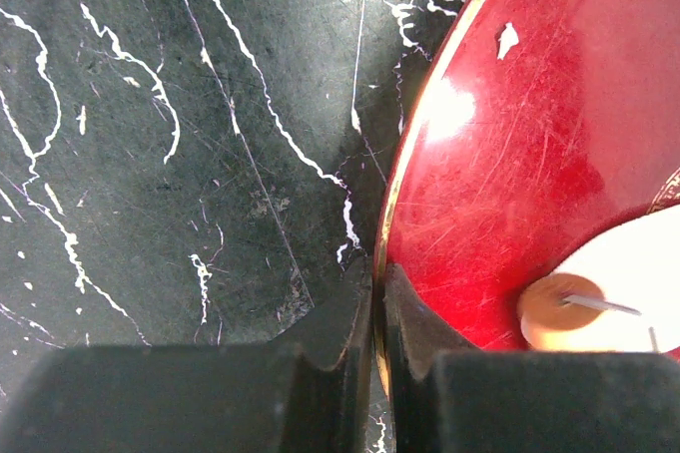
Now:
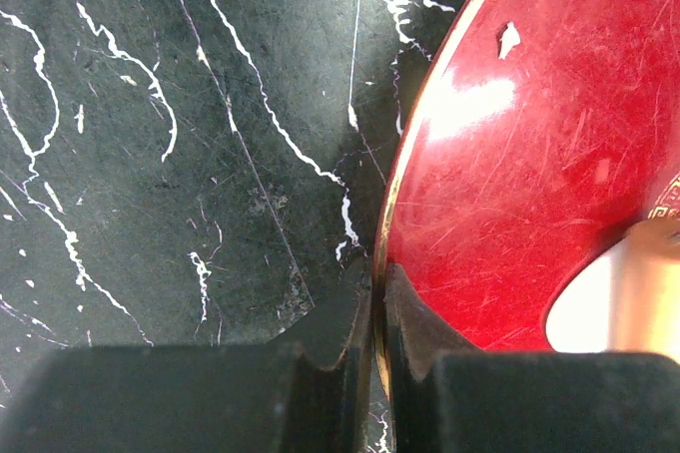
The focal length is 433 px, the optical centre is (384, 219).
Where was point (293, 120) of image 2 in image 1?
[296, 122]
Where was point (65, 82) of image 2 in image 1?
[67, 83]
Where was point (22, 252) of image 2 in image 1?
[21, 255]
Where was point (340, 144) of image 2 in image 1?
[343, 146]
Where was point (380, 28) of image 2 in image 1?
[384, 32]
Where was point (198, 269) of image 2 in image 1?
[198, 272]
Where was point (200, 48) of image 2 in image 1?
[204, 50]
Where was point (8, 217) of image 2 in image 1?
[7, 218]
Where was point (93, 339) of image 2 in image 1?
[91, 342]
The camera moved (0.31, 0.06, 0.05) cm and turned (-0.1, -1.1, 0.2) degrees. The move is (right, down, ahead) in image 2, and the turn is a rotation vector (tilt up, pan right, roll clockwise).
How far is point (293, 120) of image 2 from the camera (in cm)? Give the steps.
Match in image 1: (296, 122)
Lens distortion: small
Corrected for the turn = (296, 122) rotated by (0.1, 1.1, -0.2) degrees = (304, 122)
Disparity in x = 304 - 293 = 11 px
Pixels from centre = 304 - 384 = -80 px
Depth = (focal length · move right - pixels from centre · move ahead) / disparity = (433 · 0.31 - (-80) · 0.05) / 11 = (134.23 - (-4)) / 11 = 138.23 / 11 = 12.6 cm
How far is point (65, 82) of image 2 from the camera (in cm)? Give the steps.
Match in image 1: (67, 83)
Lens distortion: small
Corrected for the turn = (67, 83) rotated by (0.1, 1.1, -0.2) degrees = (79, 85)
Disparity in x = 79 - 65 = 14 px
Pixels from centre = 79 - 384 = -305 px
Depth = (focal length · move right - pixels from centre · move ahead) / disparity = (433 · 0.31 - (-305) · 0.05) / 14 = (134.23 - (-15.25)) / 14 = 149.48 / 14 = 10.7 cm
